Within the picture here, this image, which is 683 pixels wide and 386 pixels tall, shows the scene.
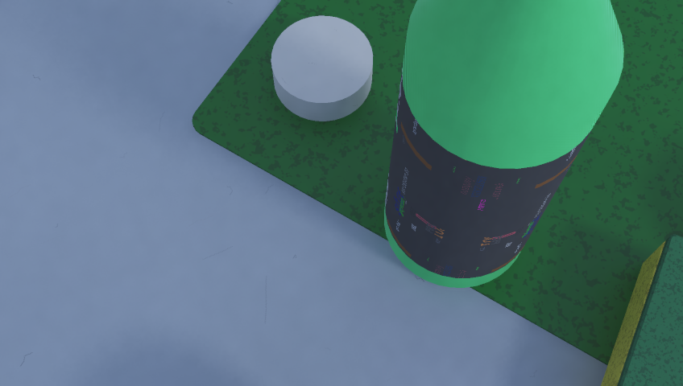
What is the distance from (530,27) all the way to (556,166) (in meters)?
0.068

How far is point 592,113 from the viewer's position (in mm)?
265

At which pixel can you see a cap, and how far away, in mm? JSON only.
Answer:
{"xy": [322, 67], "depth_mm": 430}

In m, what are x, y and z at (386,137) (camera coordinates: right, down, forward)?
(0.023, -0.028, 0.436)

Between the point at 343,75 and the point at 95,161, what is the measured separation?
131 millimetres

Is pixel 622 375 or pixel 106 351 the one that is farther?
pixel 106 351

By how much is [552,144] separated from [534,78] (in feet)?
0.099

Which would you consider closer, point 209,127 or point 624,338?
point 624,338

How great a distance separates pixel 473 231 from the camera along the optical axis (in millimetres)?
336

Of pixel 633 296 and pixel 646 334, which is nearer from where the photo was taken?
pixel 646 334

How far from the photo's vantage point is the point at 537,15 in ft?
0.773

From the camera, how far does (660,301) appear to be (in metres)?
0.363

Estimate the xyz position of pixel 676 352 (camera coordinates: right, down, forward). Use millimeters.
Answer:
(138, 66, 354)

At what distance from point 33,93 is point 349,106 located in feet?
0.539

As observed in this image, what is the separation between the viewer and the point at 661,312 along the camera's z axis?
0.361 metres

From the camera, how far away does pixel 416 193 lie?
0.333m

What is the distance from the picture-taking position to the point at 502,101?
25.5 cm

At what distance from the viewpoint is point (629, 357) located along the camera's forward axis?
35.4cm
